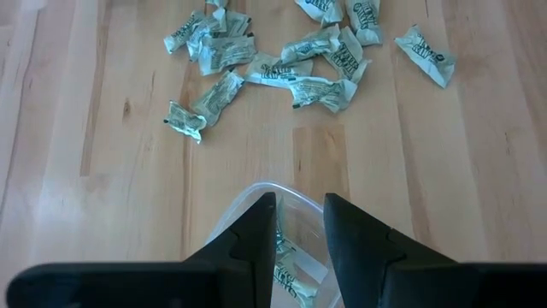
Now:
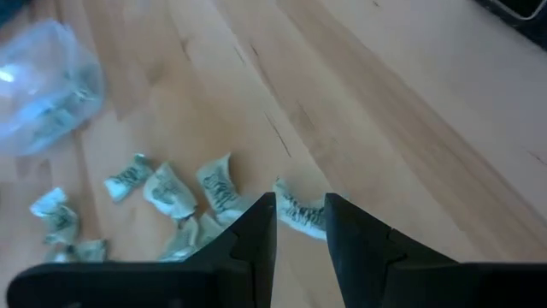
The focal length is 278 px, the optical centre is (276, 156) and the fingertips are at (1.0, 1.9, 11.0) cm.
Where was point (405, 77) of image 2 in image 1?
out of view
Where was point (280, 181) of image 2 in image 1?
[416, 27]
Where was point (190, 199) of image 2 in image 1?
[340, 12]
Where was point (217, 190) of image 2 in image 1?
[366, 12]
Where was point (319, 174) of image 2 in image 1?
[444, 37]
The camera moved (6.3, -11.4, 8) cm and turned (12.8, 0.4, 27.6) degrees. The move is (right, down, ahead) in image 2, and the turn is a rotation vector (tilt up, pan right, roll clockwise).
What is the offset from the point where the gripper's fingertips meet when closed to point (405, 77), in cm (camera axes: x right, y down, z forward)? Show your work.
Match in image 1: out of view, so can't triangulate
Depth by eye ≈ 17.6 cm
Right of the camera = (x - centre x) * depth / focal length = (405 - 276) * 17.6 / 278 = 8.2 cm
Down from the camera = (y - centre y) * depth / focal length = (77 - 156) * 17.6 / 278 = -5.0 cm
From the fingertips = (right, down, depth) - fingertips = (8.2, -5.0, 17.6) - (1.0, 1.9, 11.0) = (7.2, -6.9, 6.6) cm
Between the fingers? no
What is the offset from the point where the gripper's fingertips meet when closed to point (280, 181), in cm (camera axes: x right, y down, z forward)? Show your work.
Match in image 1: (416, 27)
Lens distortion: small
Without the rotation = (416, 27) rotated by (-12.8, -0.4, -27.6) degrees = (346, 51)
Shift in y = 51 - 181 = -130 px
Pixels from centre = 51 - 156 = -105 px
Depth = (focal length * move down - pixels from centre * move ahead) / shift = (278 * (-11.4) - (-105) * 8) / (-130) = (-3169.2 - (-840)) / (-130) = -2329.2 / (-130) = 17.9 cm
Right of the camera = (x - centre x) * depth / focal length = (280 - 276) * 17.9 / 278 = 0.3 cm
Down from the camera = (y - centre y) * depth / focal length = (181 - 156) * 17.9 / 278 = 1.6 cm
From the fingertips = (right, down, depth) - fingertips = (0.3, 1.6, 17.9) - (1.0, 1.9, 11.0) = (-0.7, -0.3, 6.9) cm
Between the fingers? no
